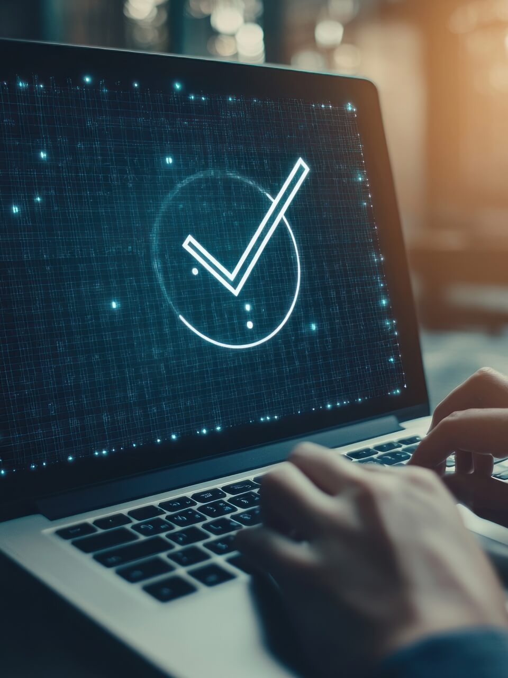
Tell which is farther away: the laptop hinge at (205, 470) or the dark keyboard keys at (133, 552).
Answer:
The laptop hinge, I'd say.
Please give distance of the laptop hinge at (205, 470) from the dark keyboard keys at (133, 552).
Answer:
The distance is about 9.1 centimetres.
